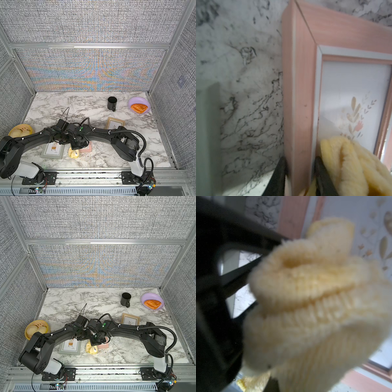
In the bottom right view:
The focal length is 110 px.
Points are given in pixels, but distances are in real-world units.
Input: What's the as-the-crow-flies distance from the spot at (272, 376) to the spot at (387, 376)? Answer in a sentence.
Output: It comes to 11.8 centimeters.
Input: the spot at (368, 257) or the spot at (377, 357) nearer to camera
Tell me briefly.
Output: Going with the spot at (368, 257).
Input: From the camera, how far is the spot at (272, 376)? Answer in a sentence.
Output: The spot at (272, 376) sits about 6.3 centimeters away.
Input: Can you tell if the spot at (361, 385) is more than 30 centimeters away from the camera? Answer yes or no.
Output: No
